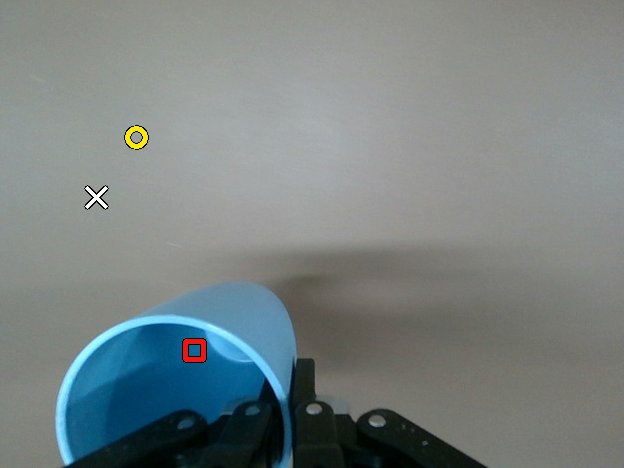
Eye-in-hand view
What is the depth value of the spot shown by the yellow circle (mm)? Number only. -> 309
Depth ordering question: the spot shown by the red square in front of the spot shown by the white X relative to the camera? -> yes
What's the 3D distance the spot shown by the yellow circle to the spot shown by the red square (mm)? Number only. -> 197
